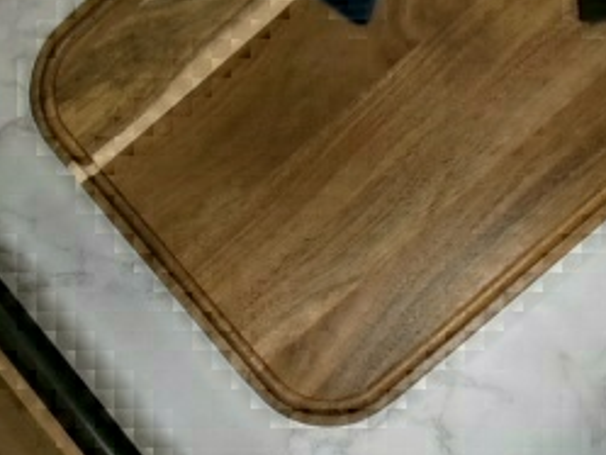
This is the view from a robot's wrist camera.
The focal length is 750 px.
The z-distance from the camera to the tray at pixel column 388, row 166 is 18 in.
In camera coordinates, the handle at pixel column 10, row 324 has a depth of 15 in.
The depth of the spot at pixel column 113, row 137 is 19 in.
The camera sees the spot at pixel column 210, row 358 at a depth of 18 in.
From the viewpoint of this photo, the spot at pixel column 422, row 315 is 17 in away.
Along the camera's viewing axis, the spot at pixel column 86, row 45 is 19 in out.
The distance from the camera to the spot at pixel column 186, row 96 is 18 in.
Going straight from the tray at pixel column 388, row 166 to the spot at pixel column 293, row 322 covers 4 in.
